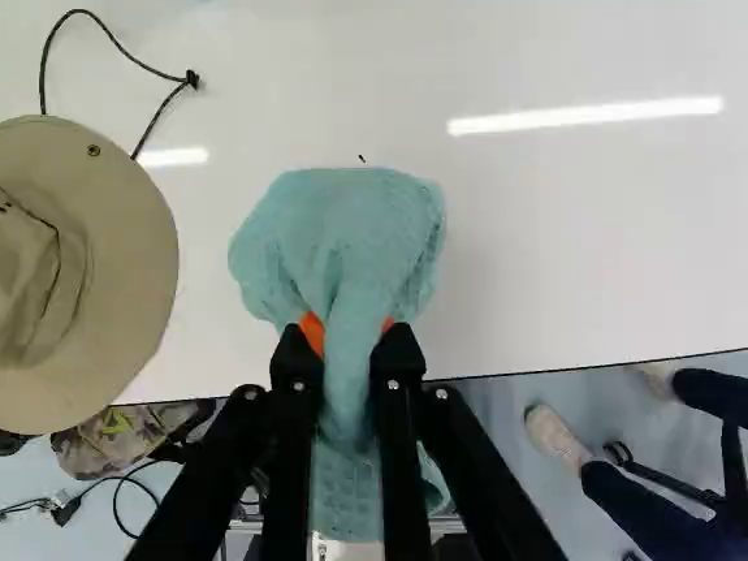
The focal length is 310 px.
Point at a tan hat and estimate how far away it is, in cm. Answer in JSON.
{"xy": [47, 247], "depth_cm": 27.1}
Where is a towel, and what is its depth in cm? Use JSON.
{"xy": [338, 242], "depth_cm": 12.9}
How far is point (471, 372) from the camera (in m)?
0.287
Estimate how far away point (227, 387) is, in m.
0.300
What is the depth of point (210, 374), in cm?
30.1
